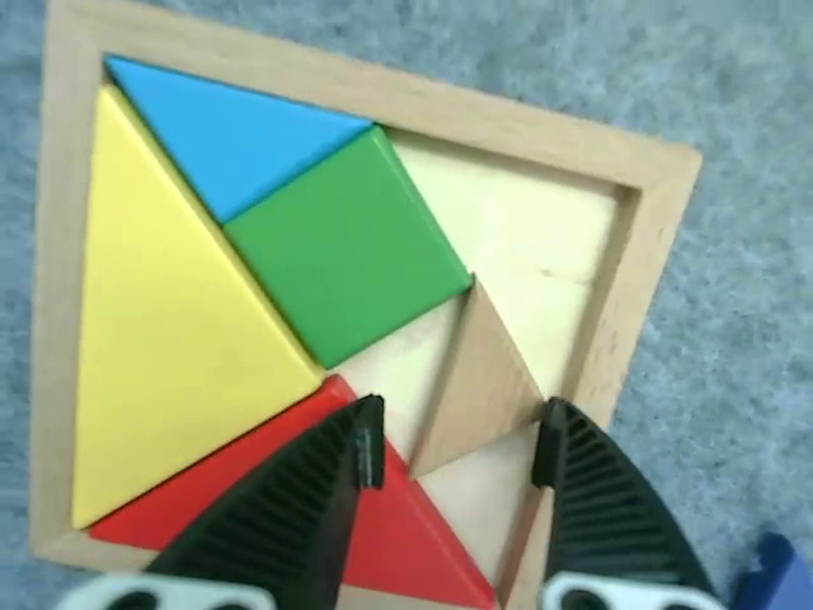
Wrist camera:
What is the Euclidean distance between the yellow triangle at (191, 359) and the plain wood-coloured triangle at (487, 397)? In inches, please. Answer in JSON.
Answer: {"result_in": 2.8}
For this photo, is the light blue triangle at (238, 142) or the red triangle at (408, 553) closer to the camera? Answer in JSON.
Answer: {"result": "light blue triangle"}
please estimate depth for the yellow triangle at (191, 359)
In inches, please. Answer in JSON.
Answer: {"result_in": 5.3}
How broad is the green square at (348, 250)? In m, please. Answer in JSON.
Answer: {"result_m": 0.041}
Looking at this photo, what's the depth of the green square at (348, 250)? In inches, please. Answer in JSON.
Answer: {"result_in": 5.0}
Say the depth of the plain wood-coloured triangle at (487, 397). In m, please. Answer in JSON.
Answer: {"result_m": 0.139}
